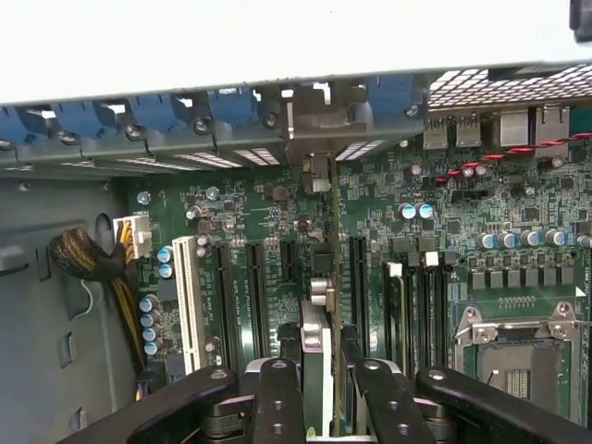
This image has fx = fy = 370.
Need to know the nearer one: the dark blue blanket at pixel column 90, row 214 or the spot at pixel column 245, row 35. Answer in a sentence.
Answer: I can't answer that: there isn't a dark blue blanket in the photo.
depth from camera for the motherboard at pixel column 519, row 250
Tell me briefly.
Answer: Around 21.5 centimeters.
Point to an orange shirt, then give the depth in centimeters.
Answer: I can't find the orange shirt in this picture.
